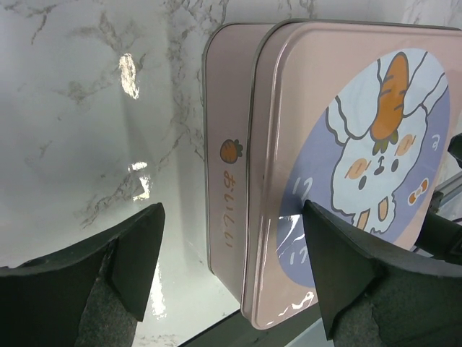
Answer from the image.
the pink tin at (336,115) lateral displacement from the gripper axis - Right: 2.0 inches
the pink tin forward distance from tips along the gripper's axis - 1.1 inches
